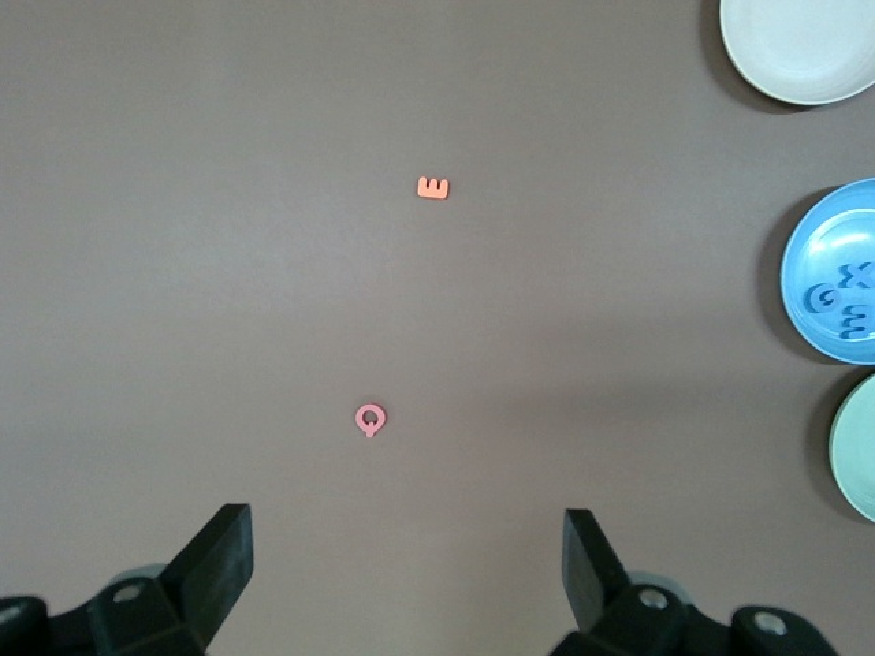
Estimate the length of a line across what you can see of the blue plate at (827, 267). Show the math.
Physical size ~ 16.9 cm
Edges: (827, 196), (827, 354)
Size in the image = 354 - 196 = 158 px
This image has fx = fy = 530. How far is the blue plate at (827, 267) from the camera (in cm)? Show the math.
Distance = focal length * physical size / size in the image = 530 * 16.9 / 158 = 56.7 cm
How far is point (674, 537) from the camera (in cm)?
61.9
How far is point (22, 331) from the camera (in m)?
0.606
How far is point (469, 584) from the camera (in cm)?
62.9
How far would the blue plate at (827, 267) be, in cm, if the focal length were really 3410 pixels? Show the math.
Distance = focal length * physical size / size in the image = 3410 * 16.9 / 158 = 364.7 cm
